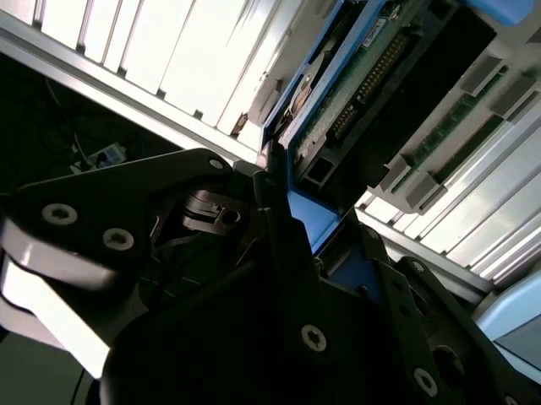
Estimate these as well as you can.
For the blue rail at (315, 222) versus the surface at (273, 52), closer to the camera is the blue rail at (315, 222).
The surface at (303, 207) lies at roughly 124 millimeters from the camera.
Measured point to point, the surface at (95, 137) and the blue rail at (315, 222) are 1303 millimeters apart.
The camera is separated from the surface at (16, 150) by 1256 millimeters.
